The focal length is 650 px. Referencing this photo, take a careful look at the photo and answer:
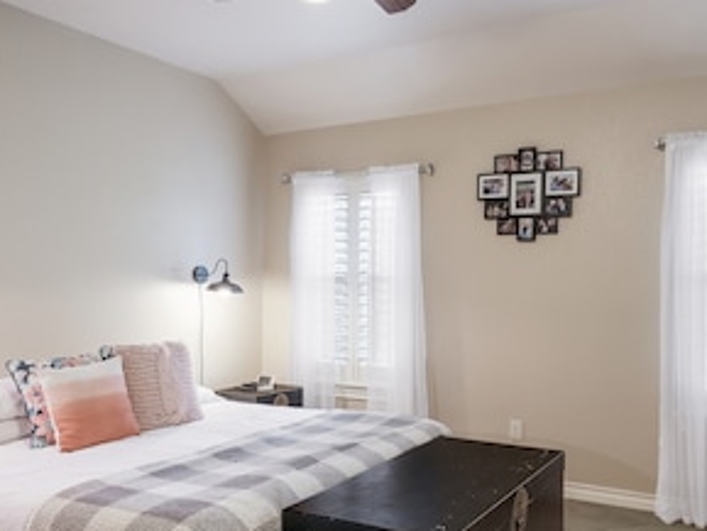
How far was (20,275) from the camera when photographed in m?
3.70

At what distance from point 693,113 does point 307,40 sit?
2.31 meters

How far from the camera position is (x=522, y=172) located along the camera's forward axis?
414cm

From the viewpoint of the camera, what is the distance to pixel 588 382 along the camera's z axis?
3886 mm

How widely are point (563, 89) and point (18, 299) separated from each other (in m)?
3.36

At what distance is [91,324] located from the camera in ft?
13.2

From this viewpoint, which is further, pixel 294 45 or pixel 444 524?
pixel 294 45

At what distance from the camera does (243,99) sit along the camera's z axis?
5.00 m

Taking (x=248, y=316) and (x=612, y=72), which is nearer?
(x=612, y=72)

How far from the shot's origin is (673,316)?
3514 millimetres

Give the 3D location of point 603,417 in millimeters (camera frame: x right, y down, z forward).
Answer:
(1535, 932, 3838)

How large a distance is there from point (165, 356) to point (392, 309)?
162cm

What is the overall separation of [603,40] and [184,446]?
304 centimetres

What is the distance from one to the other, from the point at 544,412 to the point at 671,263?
1223mm

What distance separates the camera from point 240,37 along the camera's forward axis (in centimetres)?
407

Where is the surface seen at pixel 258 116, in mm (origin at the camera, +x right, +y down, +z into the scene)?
(-700, -1128, 5130)

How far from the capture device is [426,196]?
4.53 metres

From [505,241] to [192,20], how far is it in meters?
2.28

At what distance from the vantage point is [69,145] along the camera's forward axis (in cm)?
395

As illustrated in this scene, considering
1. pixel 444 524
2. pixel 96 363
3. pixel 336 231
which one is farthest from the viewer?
pixel 336 231

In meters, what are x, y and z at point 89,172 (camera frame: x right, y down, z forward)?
(-1.53, -0.54, 4.04)

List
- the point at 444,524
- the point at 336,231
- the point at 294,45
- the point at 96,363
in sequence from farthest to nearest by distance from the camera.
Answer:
the point at 336,231 > the point at 294,45 > the point at 96,363 > the point at 444,524

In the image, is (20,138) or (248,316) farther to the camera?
(248,316)
